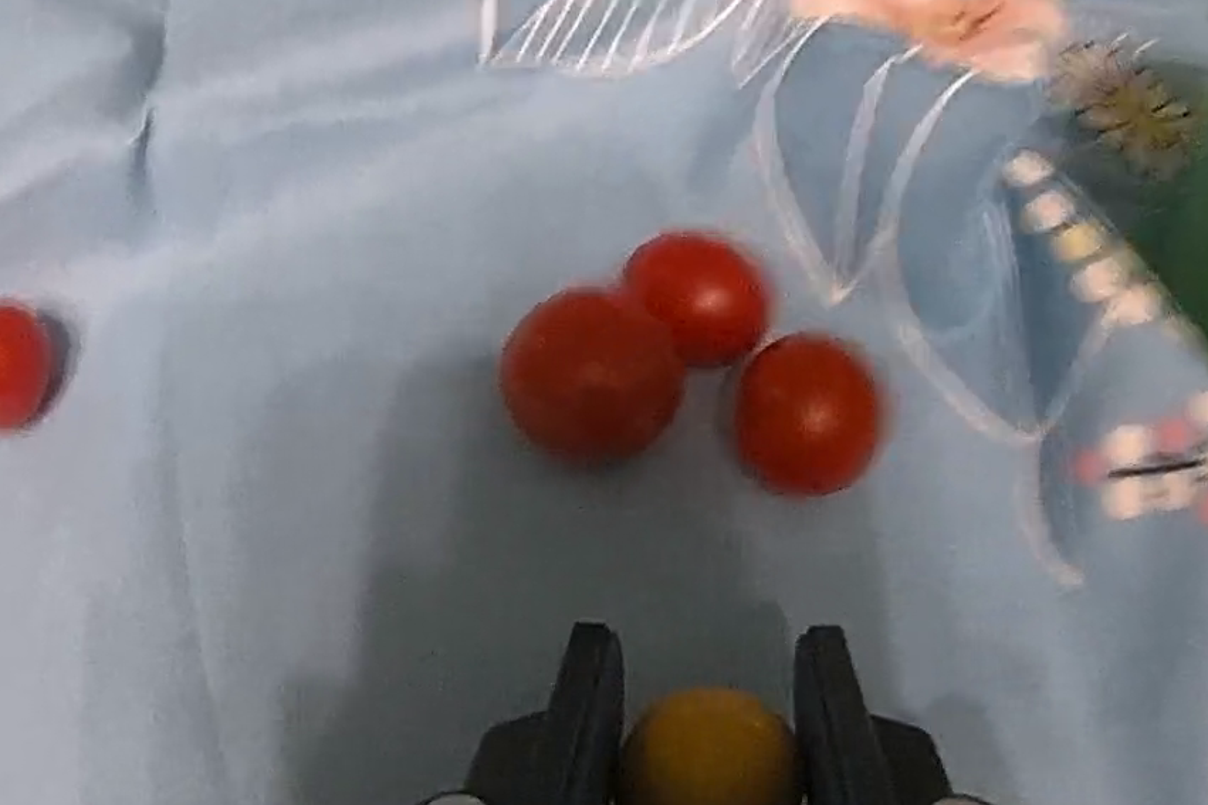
Query: Assuming identical actual sizes, which would cover fewer pixels: the cherry tomatoe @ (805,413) or the smooth yellow fruit @ (711,773)?
Result: The cherry tomatoe
Query: Would the cherry tomatoe need a longer hook than the smooth yellow fruit @ (711,773) to pull it in to the camera?
Result: Yes
